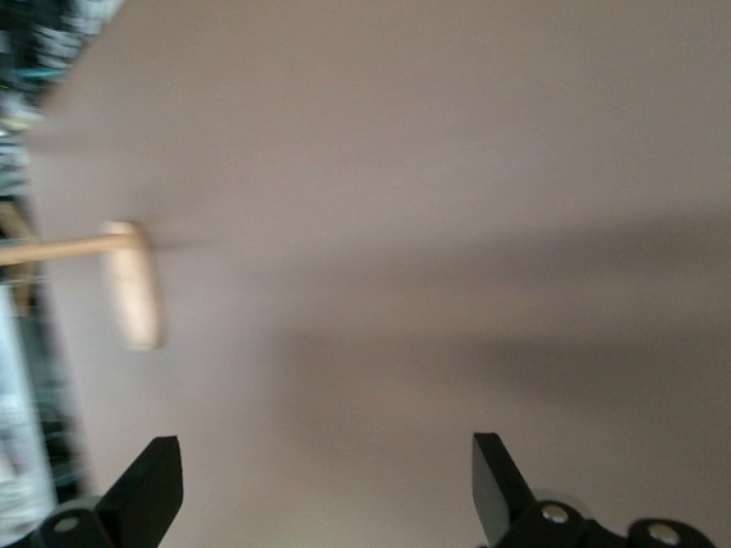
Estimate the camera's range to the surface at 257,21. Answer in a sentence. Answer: The surface at 257,21 has a depth from the camera of 46.6 cm.
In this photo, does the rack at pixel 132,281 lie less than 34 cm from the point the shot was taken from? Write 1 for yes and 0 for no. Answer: 0
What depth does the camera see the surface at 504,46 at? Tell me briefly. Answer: The surface at 504,46 is at a depth of 29.8 cm.
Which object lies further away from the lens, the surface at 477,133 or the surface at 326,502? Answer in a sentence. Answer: Looking at the surface at 477,133 and the surface at 326,502, the one further back is the surface at 326,502.
